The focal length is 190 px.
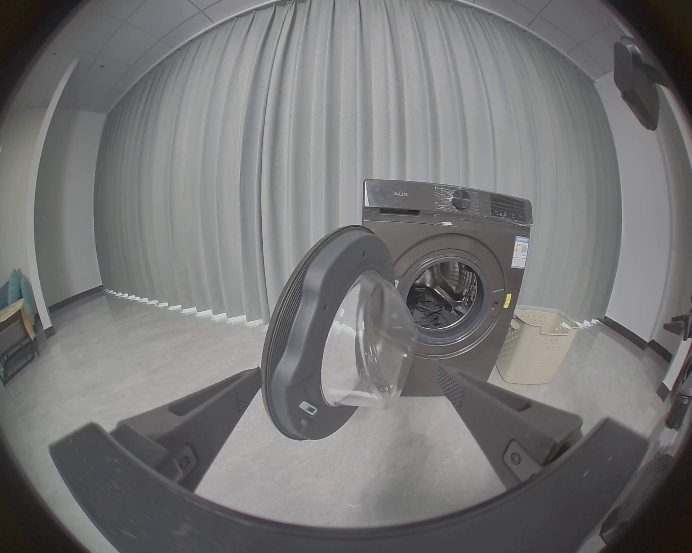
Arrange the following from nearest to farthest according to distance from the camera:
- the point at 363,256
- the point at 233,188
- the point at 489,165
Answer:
the point at 363,256 → the point at 489,165 → the point at 233,188

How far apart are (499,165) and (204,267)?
2.176m

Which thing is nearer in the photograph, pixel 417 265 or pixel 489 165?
pixel 417 265

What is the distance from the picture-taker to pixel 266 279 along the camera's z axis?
117.1 centimetres

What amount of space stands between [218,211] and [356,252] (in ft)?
4.099

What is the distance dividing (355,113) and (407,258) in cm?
94.2

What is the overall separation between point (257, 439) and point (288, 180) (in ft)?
4.127

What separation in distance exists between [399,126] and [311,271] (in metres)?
1.110

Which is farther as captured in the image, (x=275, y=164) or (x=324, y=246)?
(x=275, y=164)

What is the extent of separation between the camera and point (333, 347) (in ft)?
0.883

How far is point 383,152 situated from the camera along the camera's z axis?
0.932 meters

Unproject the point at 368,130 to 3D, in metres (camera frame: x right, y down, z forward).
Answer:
(0.135, -0.841, 0.914)

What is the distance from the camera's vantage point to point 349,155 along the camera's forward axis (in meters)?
0.955

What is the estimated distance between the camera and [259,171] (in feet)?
3.268

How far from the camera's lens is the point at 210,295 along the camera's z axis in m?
1.274

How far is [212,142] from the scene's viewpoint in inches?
37.93

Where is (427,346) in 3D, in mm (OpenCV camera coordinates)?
(304, 262, 631)

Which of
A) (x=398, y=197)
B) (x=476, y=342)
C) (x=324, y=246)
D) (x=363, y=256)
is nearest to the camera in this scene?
(x=324, y=246)

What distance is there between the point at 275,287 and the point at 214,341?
1.817 feet

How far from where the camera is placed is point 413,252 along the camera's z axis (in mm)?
559

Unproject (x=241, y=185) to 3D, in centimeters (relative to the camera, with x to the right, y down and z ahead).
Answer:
(-65.6, -57.3, 102.1)

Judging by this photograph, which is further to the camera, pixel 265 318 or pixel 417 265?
pixel 265 318

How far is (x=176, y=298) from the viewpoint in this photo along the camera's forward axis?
136.0cm
